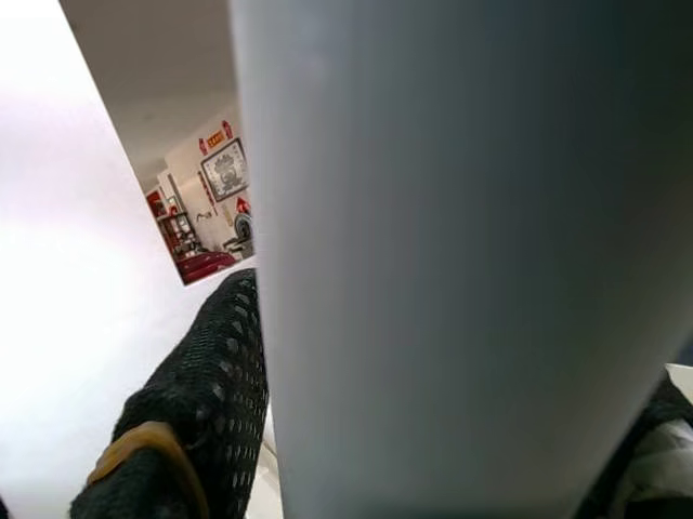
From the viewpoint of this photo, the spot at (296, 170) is 51 mm away.
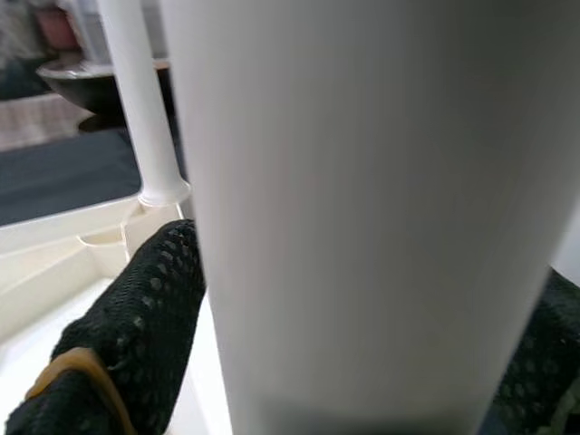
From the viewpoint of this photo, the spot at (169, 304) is 67 mm away.
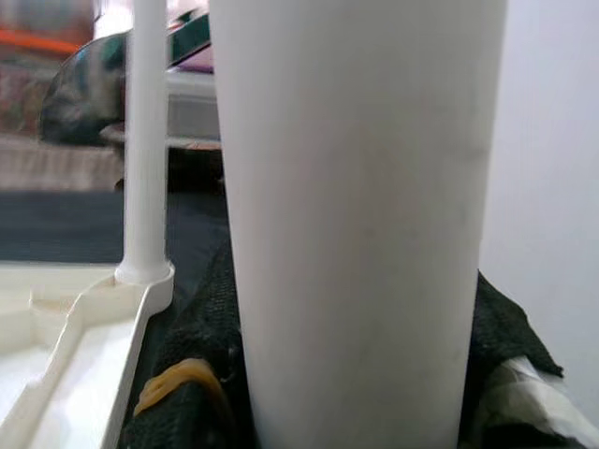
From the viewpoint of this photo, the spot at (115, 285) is 332 mm away.
